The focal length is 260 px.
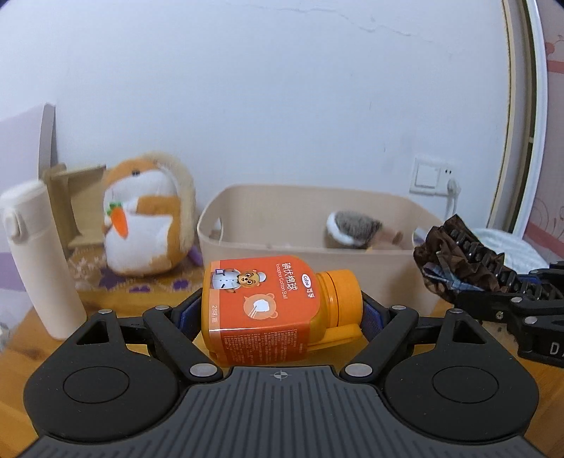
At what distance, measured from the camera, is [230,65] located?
40.2 centimetres

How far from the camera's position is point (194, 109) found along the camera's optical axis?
0.425m

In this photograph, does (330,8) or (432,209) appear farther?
(432,209)

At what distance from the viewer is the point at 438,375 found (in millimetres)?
53

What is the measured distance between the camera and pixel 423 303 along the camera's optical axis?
0.263m

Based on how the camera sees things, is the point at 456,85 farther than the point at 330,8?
Yes

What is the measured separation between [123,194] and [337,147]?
398 millimetres

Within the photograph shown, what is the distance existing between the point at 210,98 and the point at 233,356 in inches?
17.60

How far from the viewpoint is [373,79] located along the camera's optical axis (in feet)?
1.488

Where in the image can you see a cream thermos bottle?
(39,261)

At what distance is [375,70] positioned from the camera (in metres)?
0.445

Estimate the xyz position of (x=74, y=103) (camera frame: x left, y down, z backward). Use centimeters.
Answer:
(41.5, -25.6, -35.5)

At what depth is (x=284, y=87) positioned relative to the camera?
1.436 feet

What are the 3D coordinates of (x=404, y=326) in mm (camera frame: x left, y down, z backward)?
(-43, 34, -81)

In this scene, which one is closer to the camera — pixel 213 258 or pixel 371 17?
pixel 213 258

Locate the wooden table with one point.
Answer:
(21,338)

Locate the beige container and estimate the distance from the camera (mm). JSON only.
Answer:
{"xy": [317, 261], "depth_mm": 222}

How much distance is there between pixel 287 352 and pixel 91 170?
46.0cm

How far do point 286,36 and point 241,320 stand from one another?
49.4cm

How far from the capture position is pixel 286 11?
1.208ft
